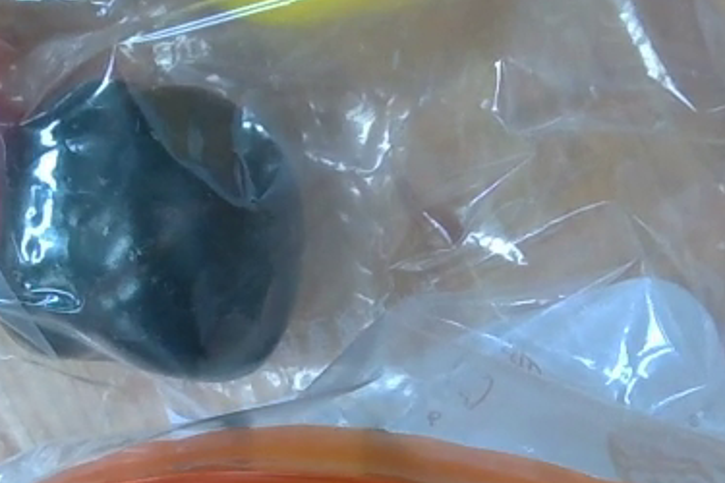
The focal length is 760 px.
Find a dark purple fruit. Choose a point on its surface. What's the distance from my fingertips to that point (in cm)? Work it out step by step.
Where the fingertips would meet: at (304, 447), depth ≈ 14.9 cm
Dark purple fruit: at (151, 246), depth ≈ 13.9 cm
Ahead = object depth - fingertip depth = 13.9 - 14.9 = -1.0 cm
Right of the fingertips ≈ -2.8 cm
Down from the fingertips ≈ -3.8 cm
Straight-line distance = √(ahead² + right² + down²) = √((-1.0)² + (-2.8)² + (-3.8)²) = 4.8 cm
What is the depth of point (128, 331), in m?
0.145
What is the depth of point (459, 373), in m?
0.175
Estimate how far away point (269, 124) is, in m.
0.175
